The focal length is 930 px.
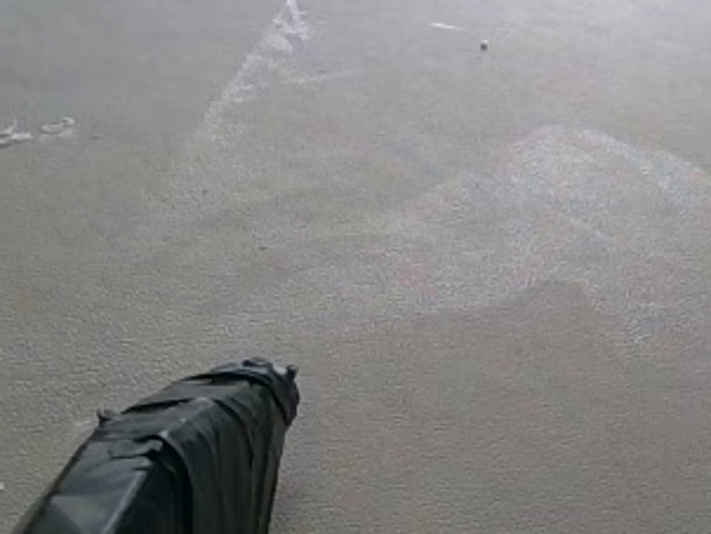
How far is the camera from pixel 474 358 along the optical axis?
0.14 meters

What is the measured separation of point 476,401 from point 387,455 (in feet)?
0.06

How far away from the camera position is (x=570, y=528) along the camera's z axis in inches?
4.48

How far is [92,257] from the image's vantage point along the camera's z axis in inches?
5.61

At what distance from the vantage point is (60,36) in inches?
7.25

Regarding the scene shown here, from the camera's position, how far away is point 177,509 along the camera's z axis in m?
0.08

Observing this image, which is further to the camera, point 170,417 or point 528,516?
point 528,516

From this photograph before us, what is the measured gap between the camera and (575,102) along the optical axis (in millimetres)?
198

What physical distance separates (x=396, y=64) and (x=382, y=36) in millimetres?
12

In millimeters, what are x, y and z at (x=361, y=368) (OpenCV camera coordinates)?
(1, 14, 132)

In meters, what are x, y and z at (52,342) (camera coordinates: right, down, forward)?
(-0.039, 0.010, 0.129)

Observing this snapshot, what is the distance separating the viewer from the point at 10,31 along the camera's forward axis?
18.3 cm

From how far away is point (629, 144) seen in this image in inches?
7.41

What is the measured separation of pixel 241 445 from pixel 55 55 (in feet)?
0.35

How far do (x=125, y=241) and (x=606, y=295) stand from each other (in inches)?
2.98

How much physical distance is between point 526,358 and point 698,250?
48 mm

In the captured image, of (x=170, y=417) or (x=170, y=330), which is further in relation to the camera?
(x=170, y=330)

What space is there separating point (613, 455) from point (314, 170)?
0.07m

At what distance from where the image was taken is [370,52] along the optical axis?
20.0 cm

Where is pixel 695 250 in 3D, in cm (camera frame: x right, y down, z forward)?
(6.2, -0.3, 16.3)
